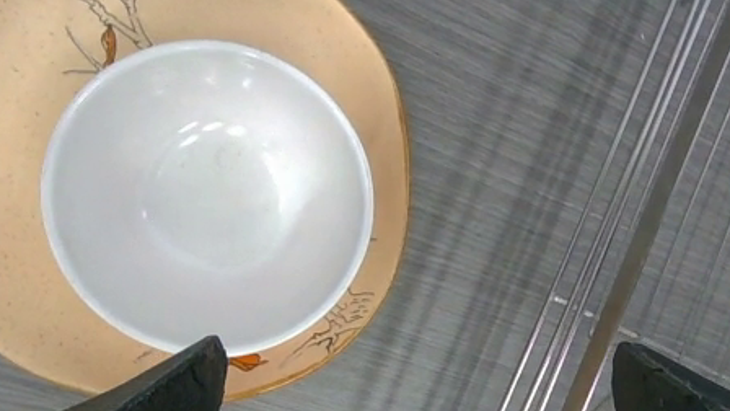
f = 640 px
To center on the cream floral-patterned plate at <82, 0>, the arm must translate left.
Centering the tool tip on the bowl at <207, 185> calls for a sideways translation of 9.6 centimetres to the left.
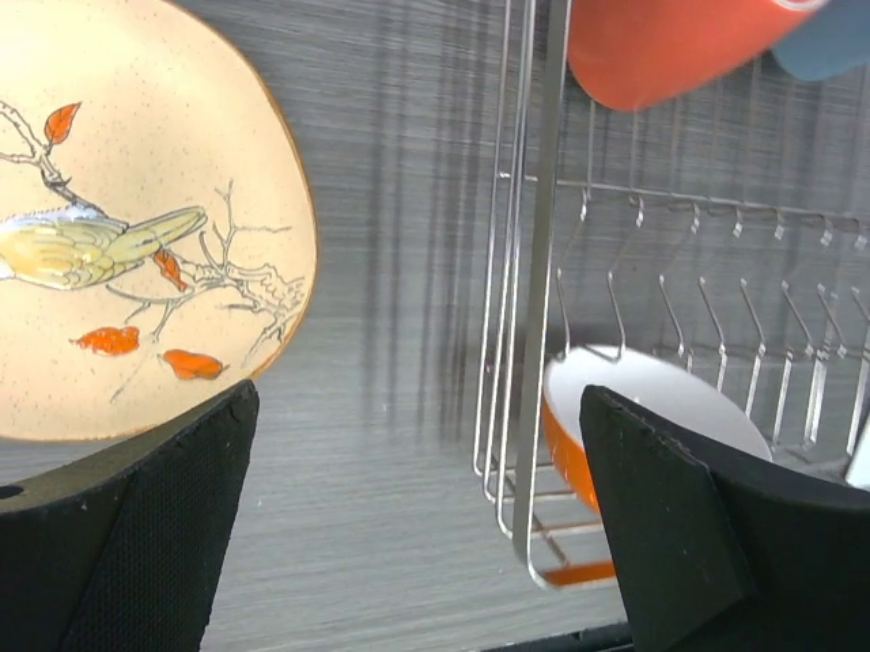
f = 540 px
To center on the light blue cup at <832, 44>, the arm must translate right.
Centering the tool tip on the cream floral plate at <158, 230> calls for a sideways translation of 12.9 centimetres to the left.
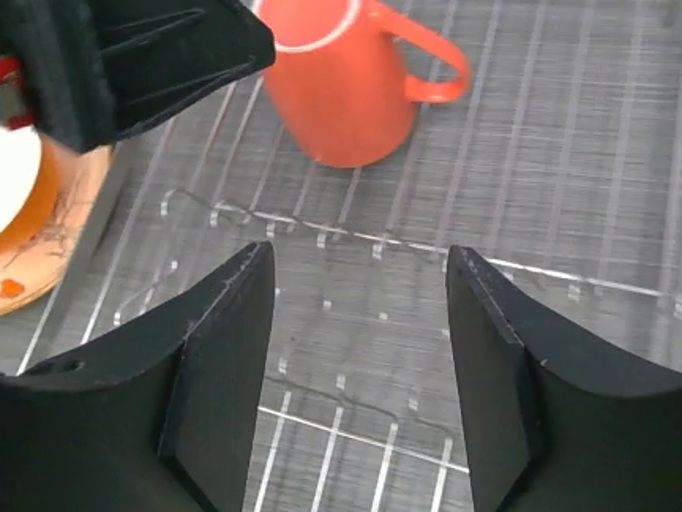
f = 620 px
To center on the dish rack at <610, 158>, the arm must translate right.
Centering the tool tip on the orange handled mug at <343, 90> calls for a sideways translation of 1.1 centimetres to the left.
